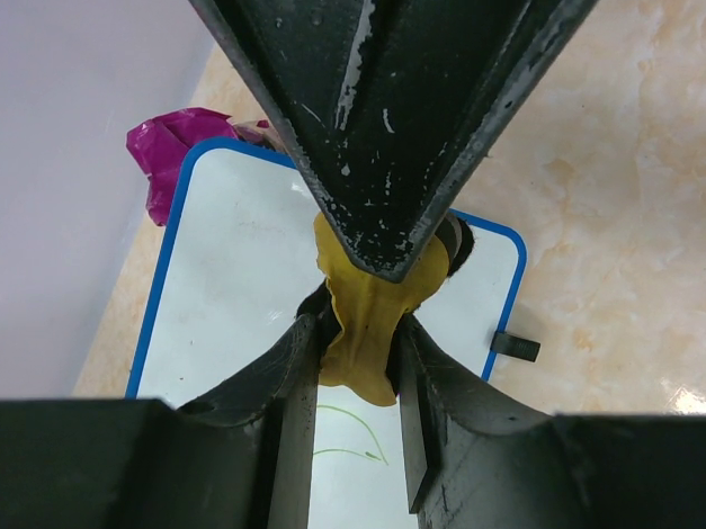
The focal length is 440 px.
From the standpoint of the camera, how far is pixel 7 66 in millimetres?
410

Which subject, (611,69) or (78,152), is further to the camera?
(78,152)

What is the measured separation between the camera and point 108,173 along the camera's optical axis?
524 millimetres

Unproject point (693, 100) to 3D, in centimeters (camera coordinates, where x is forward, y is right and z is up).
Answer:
(25.6, 20.1, 9.7)

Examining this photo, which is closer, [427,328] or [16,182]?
[427,328]

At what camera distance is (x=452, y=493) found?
0.196 feet

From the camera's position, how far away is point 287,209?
0.789 ft

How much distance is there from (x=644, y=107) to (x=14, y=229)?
0.60 metres

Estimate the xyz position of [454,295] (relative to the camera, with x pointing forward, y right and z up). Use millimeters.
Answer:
(272, 63, -19)

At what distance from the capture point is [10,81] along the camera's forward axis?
41.7cm

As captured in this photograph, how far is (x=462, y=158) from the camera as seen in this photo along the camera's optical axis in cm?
7.3

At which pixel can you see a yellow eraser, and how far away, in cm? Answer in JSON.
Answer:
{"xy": [374, 301], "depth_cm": 11.6}

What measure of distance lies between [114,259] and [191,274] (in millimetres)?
418

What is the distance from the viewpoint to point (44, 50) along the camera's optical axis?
42.3 centimetres

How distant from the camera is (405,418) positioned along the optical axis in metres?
0.11

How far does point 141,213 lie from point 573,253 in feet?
1.67

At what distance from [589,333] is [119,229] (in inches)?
21.53

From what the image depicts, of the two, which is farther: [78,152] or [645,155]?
[78,152]
